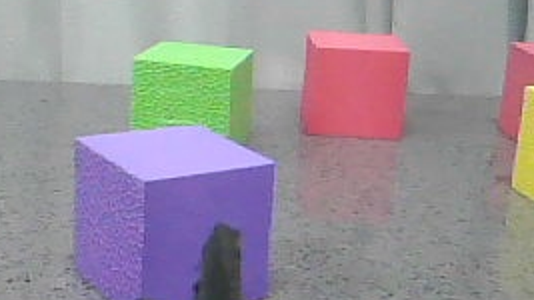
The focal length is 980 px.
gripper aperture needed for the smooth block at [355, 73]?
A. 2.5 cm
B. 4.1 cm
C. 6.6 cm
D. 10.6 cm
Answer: C
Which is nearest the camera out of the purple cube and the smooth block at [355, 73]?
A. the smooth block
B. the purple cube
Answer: B
